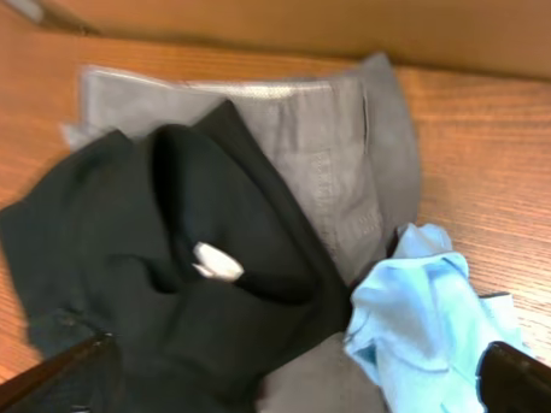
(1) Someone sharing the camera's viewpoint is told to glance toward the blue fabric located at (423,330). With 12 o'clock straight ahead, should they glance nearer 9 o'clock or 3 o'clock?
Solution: 3 o'clock
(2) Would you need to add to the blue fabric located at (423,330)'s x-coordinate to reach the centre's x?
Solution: no
